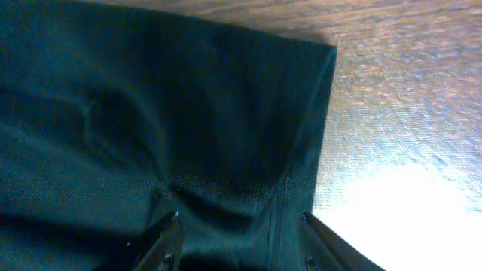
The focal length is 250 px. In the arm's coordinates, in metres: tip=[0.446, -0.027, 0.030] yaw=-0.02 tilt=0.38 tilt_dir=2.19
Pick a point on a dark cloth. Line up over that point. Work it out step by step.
Dark cloth: at (169, 102)
Spot straight below the gripper: (254, 192)
Error right in the image ≈ -0.046 m
Error up in the image ≈ 0.047 m
Image right, in the arm's axes = (cos(yaw), sin(yaw)) = (cos(-0.02), sin(-0.02)) = (1.000, -0.020)
Image up, in the arm's axes = (-sin(yaw), cos(yaw)) = (0.020, 1.000)
Move = error right * image right + error up * image up = -0.046 * (1.000, -0.020) + 0.047 * (0.020, 1.000) = (-0.045, 0.048) m
New position = tip + move = (0.446, -0.027) + (-0.045, 0.048) = (0.401, 0.021) m
Distance to move = sqrt((-0.045)^2 + 0.048^2) = 0.066 m
Lined up already (within 0.02 m)? 0.066 >= 0.02, so no
